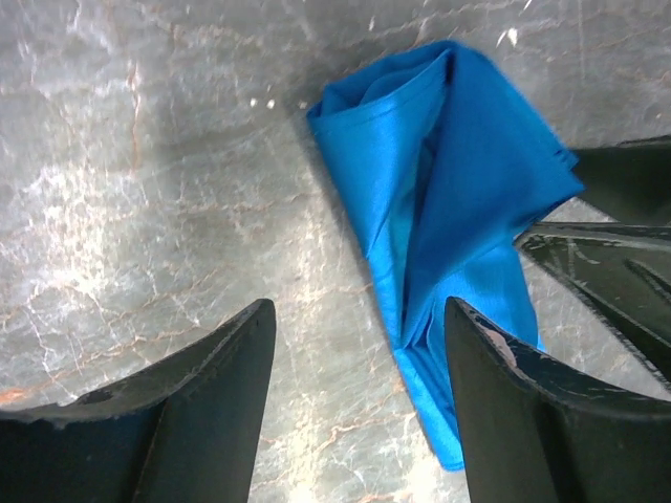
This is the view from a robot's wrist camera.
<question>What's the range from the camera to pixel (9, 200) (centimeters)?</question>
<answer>17.7 cm</answer>
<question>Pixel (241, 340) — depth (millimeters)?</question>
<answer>109 mm</answer>
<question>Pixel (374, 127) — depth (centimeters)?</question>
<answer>17.6 cm</answer>
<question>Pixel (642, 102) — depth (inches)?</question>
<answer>10.1 in</answer>
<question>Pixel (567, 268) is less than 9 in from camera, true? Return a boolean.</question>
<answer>true</answer>
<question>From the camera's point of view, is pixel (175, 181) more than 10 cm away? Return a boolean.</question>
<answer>true</answer>
